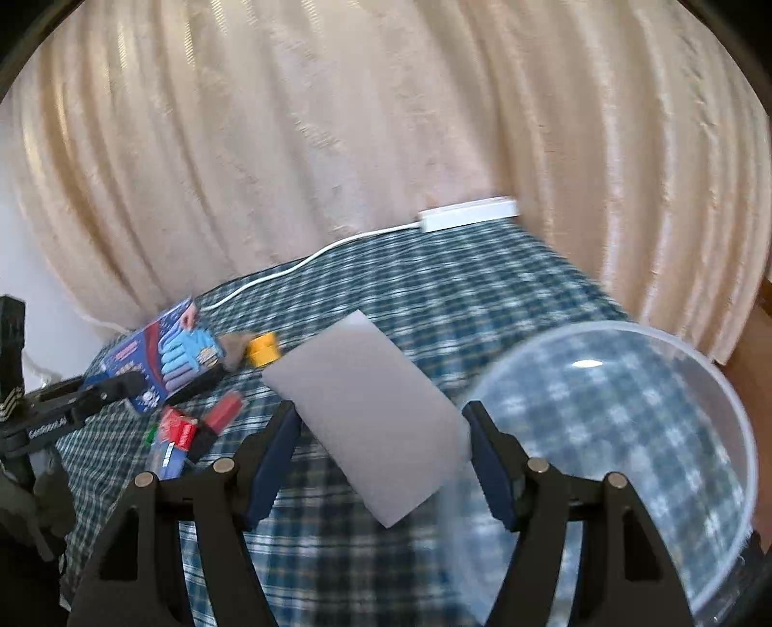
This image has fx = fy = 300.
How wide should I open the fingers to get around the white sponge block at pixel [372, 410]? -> roughly 4.7cm
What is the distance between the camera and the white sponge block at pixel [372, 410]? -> roughly 10.7cm
